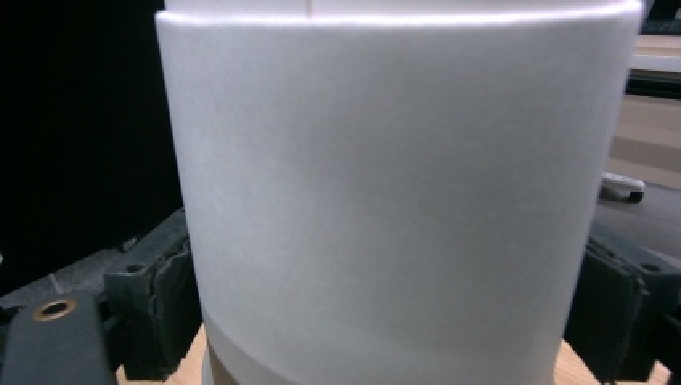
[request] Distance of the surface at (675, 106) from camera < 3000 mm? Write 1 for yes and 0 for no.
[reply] 1
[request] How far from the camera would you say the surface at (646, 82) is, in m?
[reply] 0.822 m
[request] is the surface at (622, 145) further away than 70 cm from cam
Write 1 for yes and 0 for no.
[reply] 1
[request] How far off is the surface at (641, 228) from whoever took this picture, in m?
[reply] 1.398 m
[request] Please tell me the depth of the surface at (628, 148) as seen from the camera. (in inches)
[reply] 45.8 in
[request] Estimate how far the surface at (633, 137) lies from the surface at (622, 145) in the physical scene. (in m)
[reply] 0.039 m
